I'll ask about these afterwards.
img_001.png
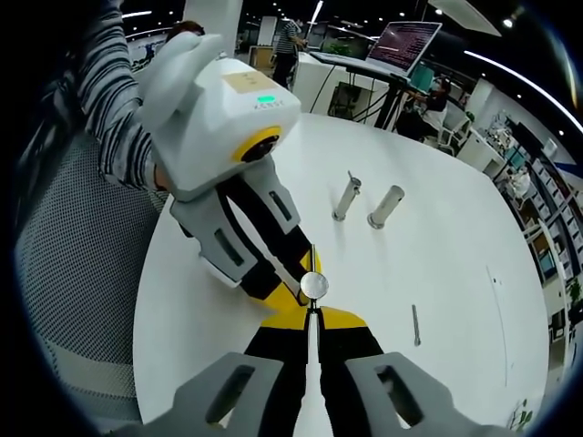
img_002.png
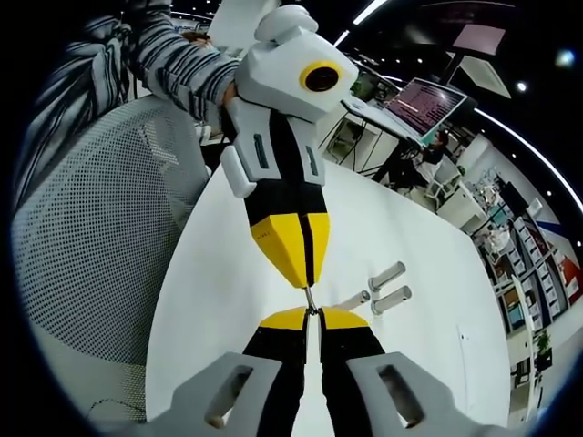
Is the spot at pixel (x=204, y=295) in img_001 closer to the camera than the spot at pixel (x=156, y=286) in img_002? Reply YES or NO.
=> YES
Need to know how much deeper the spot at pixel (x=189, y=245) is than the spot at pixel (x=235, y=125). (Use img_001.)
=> approximately 128 mm
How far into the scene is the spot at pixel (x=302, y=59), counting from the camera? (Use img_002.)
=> approximately 84 mm
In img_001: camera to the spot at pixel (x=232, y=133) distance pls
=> approximately 63 mm
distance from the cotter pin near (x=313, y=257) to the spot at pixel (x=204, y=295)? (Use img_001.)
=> approximately 114 mm
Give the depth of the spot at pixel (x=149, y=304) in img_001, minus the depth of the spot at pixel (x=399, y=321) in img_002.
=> -122 mm
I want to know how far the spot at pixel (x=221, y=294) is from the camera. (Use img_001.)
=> approximately 167 mm
